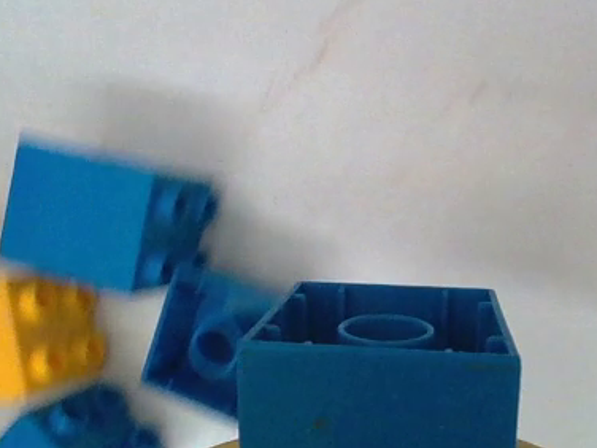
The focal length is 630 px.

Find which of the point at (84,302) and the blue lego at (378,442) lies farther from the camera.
The point at (84,302).
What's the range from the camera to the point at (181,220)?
Approximately 0.161 metres.
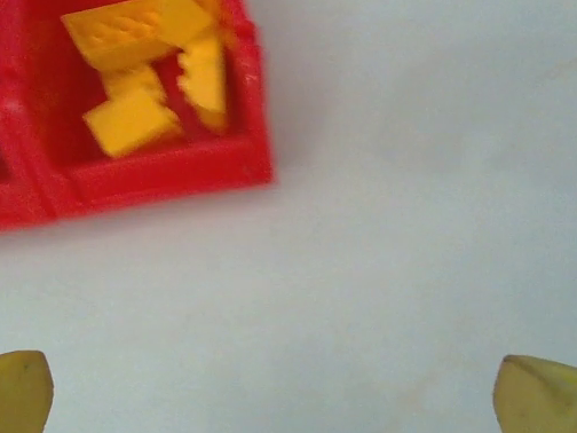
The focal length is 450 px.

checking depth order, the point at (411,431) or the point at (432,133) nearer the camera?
The point at (411,431).
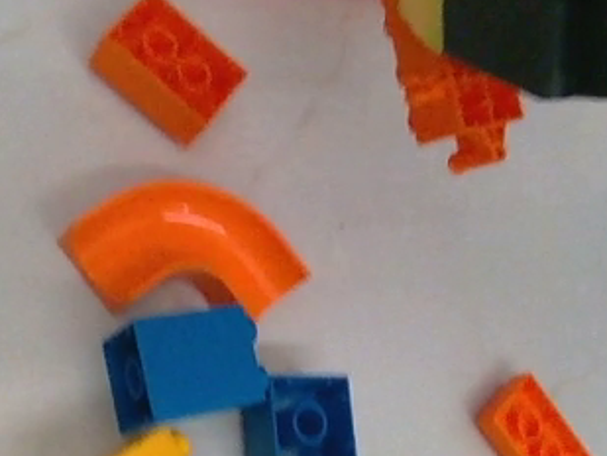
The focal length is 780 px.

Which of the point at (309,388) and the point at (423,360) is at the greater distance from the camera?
The point at (423,360).
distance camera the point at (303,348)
Approximately 0.290 metres.
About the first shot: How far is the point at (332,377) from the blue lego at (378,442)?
Approximately 0.009 metres.
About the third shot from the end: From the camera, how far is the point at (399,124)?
Approximately 0.165 metres.
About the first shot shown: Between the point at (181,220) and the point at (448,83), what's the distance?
Approximately 0.077 metres.
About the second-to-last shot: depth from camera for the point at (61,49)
Approximately 0.252 metres.
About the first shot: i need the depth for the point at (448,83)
Approximately 0.161 metres.
